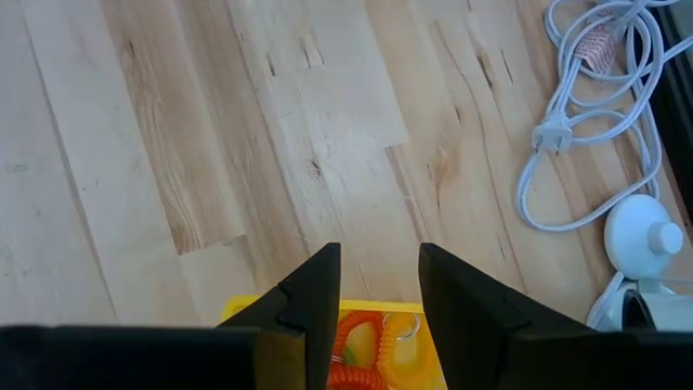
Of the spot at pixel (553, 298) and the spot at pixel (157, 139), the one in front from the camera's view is the spot at pixel (157, 139).
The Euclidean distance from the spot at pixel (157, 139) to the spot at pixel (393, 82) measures 169 mm.
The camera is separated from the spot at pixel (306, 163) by 244 mm.
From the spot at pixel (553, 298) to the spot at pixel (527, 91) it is 167 mm.
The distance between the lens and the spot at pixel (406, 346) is 242 mm.
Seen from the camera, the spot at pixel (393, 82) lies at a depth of 262 mm.
